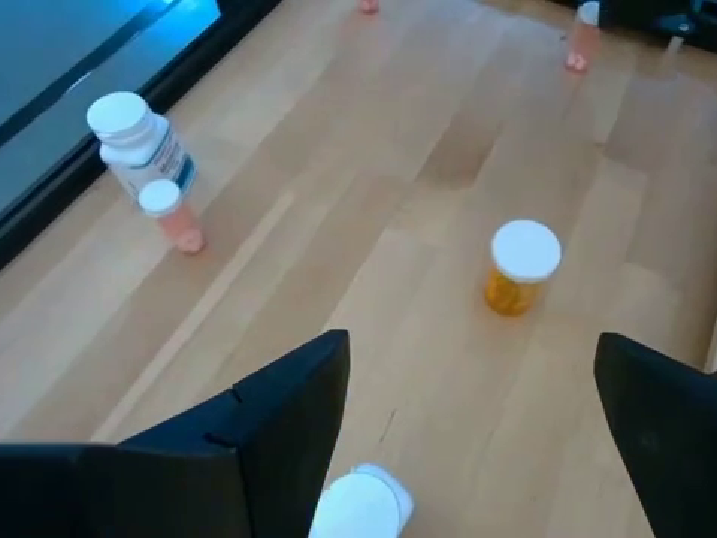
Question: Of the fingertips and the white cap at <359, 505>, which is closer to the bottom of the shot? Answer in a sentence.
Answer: The white cap at <359, 505> is nearer the bottom of the shot than the fingertips.

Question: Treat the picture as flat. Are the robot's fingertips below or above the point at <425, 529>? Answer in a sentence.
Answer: The robot's fingertips appear above the point at <425, 529> in the picture.

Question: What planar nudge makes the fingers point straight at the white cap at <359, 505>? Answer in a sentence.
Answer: Lining up the fingers on the white cap at <359, 505> means moving them 4.3 centimeters to the left and 12.3 centimeters down.

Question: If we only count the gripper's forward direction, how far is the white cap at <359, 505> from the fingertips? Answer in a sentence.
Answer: Along the tool axis, the white cap at <359, 505> sits beyond the tool tip by 7.7 centimeters.

